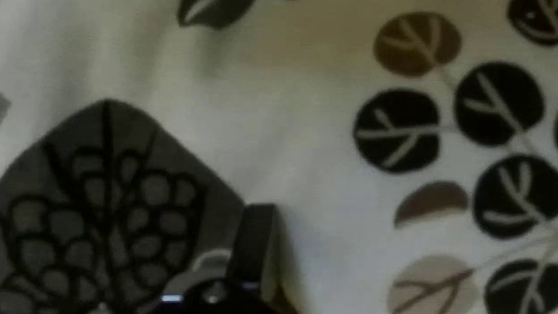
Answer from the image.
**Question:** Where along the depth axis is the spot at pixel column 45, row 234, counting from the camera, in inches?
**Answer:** 6.4in

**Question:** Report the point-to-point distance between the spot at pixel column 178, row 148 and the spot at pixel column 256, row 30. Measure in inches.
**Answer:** 1.3in

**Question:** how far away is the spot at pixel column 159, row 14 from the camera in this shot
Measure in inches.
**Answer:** 6.3in

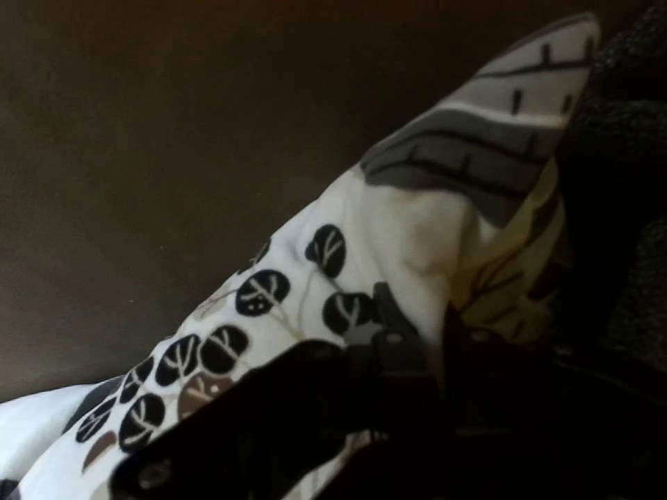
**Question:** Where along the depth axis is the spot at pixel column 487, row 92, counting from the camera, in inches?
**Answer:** 5.9in

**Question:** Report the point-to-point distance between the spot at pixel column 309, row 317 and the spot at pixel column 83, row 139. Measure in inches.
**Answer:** 4.2in

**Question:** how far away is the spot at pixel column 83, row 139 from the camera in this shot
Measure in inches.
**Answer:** 7.2in

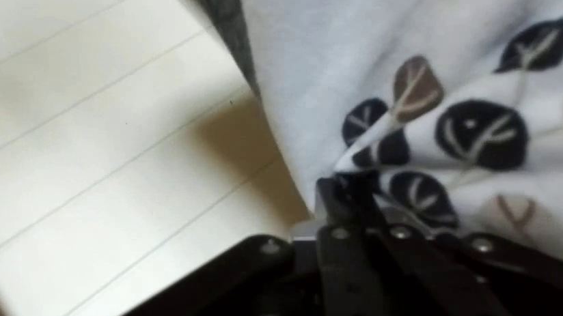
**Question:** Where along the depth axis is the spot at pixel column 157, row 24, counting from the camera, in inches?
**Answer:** 21.4in

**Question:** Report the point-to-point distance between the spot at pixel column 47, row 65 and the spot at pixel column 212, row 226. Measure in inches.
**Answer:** 9.5in

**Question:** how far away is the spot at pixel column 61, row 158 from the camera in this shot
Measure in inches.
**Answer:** 18.4in

